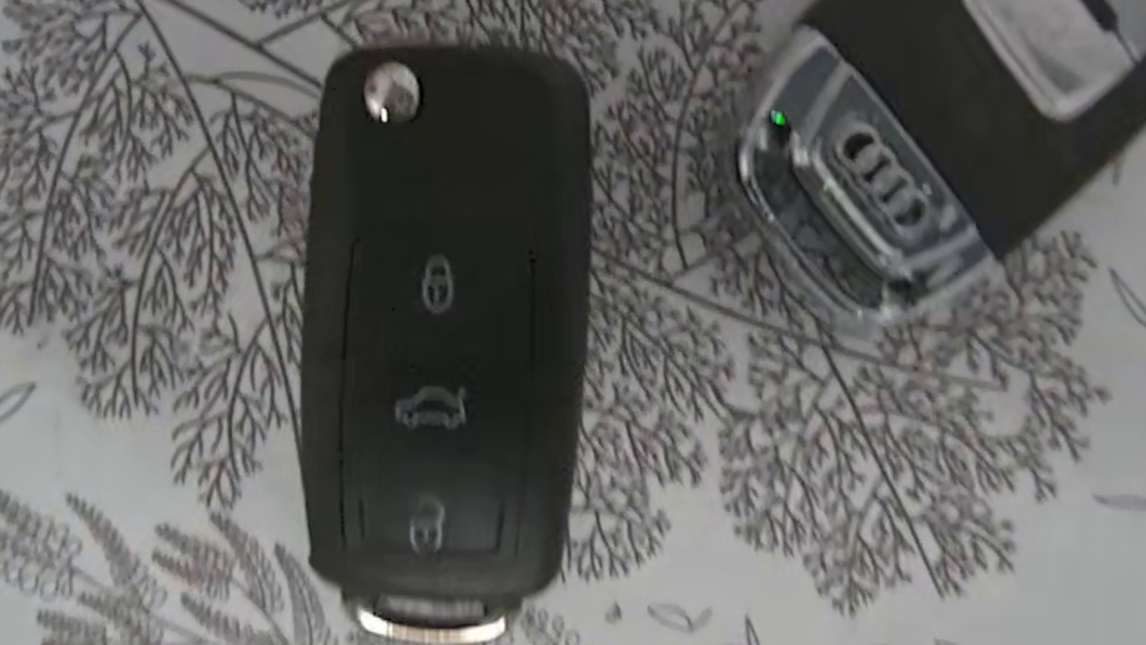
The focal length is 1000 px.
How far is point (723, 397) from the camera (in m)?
0.137
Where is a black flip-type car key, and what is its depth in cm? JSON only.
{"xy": [444, 289], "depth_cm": 11.6}
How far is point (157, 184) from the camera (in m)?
0.130
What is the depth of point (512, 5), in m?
0.132
